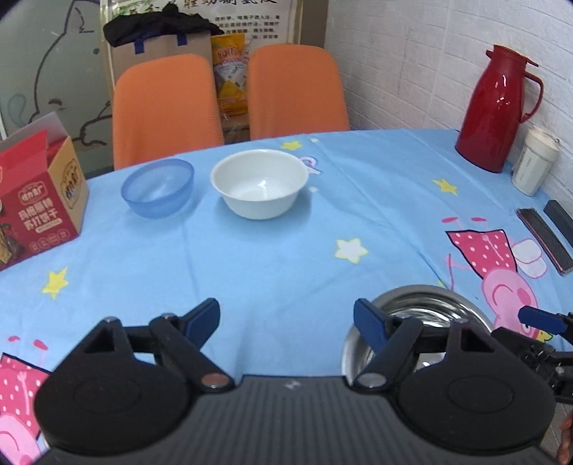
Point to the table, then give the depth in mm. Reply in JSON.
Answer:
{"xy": [286, 250], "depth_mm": 286}

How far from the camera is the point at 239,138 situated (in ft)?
3.452

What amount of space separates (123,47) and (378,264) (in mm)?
1153

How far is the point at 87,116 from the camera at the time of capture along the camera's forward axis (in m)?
0.942

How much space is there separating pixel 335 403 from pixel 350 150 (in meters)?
0.456

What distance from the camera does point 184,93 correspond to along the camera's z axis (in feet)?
2.218

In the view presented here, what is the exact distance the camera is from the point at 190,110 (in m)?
0.705

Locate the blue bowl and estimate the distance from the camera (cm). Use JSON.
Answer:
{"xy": [157, 187], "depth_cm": 34.6}

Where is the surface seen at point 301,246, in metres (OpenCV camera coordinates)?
(0.006, 0.009, 0.290)

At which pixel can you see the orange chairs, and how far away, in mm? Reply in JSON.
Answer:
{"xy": [185, 107], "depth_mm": 698}

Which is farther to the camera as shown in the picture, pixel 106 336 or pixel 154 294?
pixel 154 294

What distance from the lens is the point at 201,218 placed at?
31.3 centimetres

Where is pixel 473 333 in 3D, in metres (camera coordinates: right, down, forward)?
(0.066, 0.035, 0.079)

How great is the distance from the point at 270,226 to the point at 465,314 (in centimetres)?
22.7

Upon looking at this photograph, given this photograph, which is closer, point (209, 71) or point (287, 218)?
point (287, 218)

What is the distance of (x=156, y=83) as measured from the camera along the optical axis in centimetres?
63.8

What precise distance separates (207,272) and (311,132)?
78.6 centimetres

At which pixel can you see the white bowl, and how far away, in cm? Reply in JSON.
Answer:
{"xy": [259, 182], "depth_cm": 35.6}

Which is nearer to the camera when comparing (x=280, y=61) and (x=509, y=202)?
(x=509, y=202)

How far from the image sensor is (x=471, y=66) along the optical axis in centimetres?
49.0

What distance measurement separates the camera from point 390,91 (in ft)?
2.719
